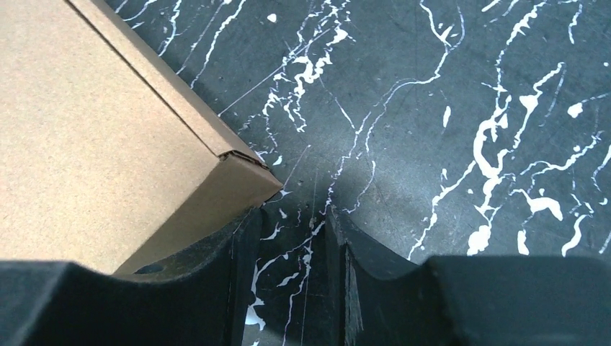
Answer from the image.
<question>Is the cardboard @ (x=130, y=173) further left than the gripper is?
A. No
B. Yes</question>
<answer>B.</answer>
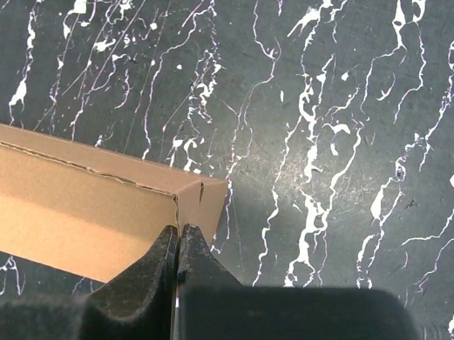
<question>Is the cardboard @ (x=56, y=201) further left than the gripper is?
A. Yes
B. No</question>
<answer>A.</answer>
